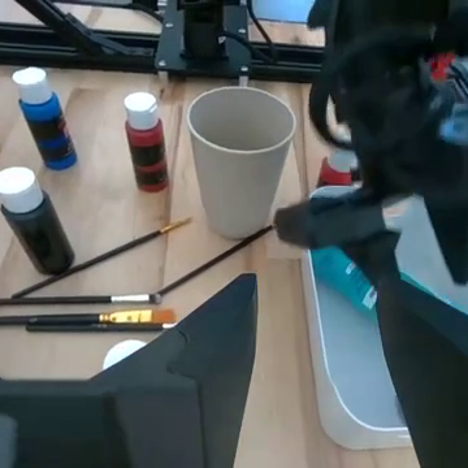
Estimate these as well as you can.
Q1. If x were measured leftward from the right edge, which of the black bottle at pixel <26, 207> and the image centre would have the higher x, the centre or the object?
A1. The object

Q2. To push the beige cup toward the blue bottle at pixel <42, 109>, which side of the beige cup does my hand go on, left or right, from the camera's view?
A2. Right

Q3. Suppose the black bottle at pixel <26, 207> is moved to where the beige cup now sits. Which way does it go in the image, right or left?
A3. Right

